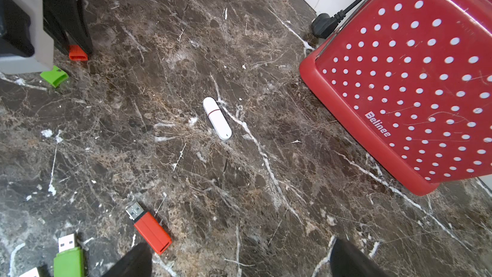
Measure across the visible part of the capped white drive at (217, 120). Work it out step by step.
Real span: about 6.2 cm
Edge pixels: (205, 98), (228, 139)
Apparent span = sqrt((228 - 205)^2 + (139 - 98)^2) = 47 px
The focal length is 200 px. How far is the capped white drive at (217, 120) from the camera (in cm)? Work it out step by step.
Depth = focal length * real span / apparent span = 200 * 6.2 / 47 = 26.4 cm
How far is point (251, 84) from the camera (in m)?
0.31
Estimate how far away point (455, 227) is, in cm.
34.0
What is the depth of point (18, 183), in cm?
18.8
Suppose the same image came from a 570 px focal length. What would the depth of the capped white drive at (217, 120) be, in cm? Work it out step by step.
Depth = focal length * real span / apparent span = 570 * 6.2 / 47 = 75.2 cm
